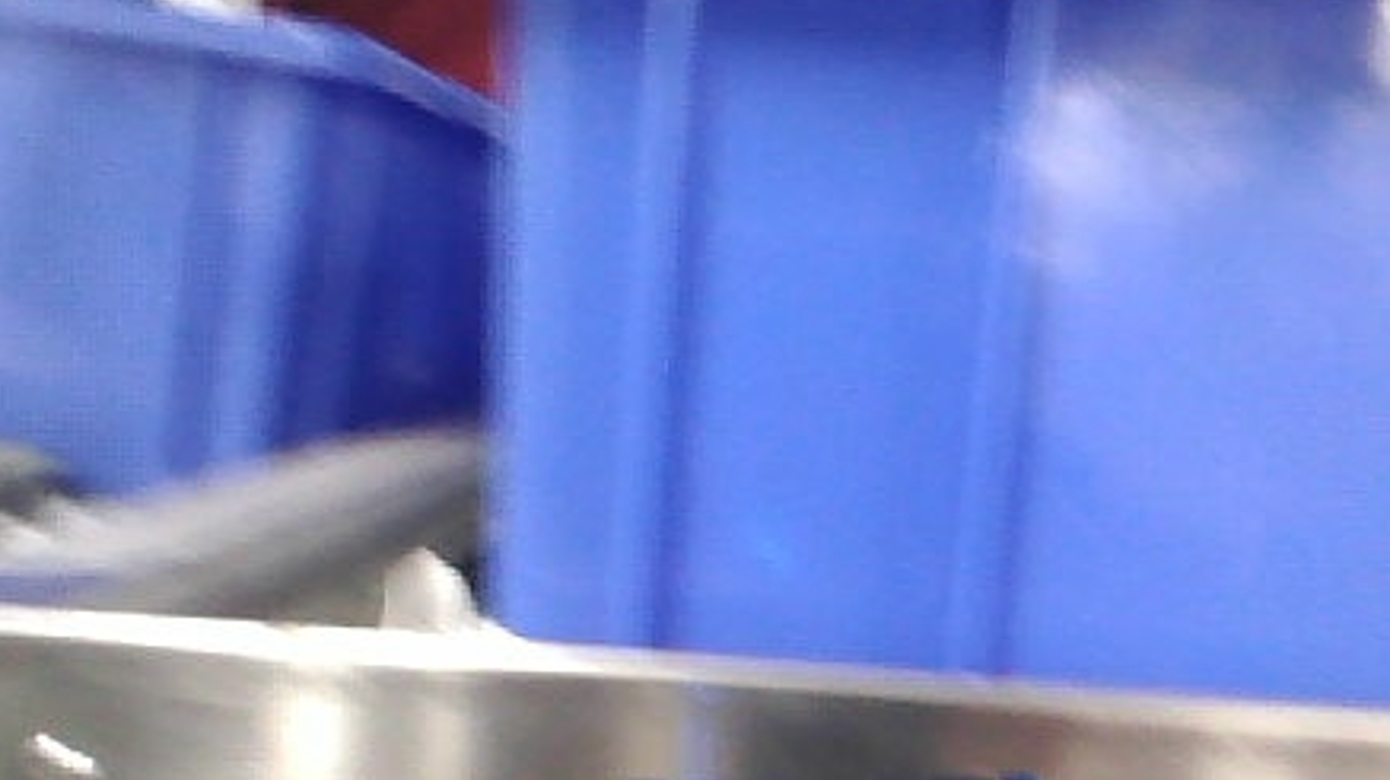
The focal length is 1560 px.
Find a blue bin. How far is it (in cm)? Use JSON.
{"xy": [154, 243], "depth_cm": 51.9}
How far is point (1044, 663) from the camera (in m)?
0.295
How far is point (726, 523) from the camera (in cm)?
29.7
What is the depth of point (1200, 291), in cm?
28.8
